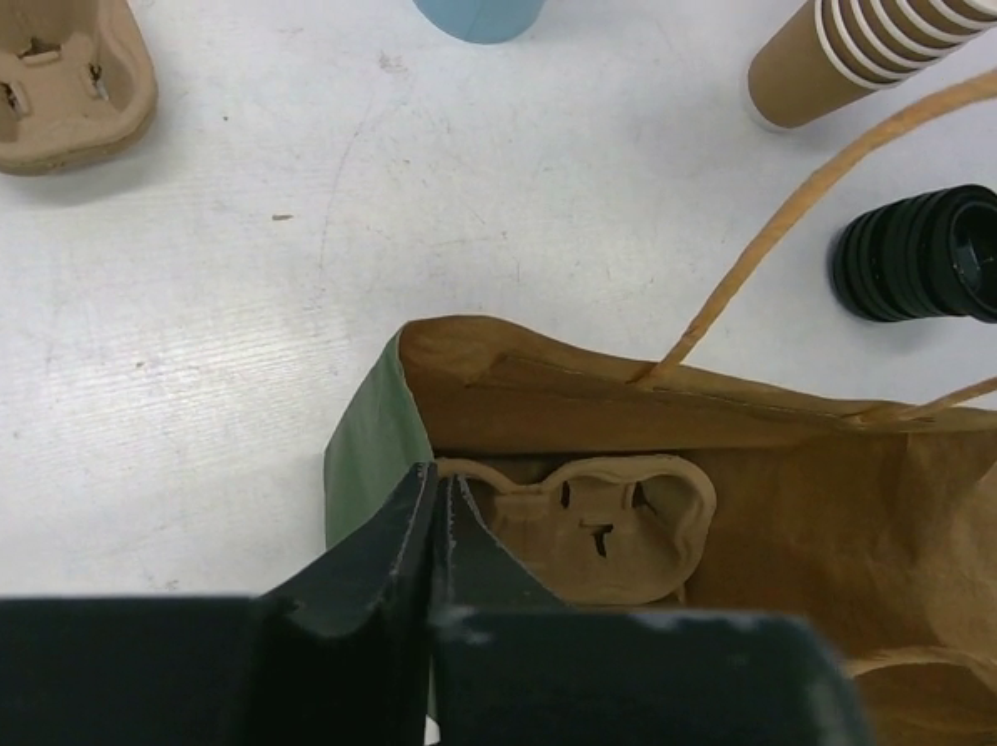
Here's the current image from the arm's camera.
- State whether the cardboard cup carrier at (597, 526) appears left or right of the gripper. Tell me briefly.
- Hmm, right.
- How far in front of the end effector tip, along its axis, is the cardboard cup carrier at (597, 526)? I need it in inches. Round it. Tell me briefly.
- Looks like 5 inches.
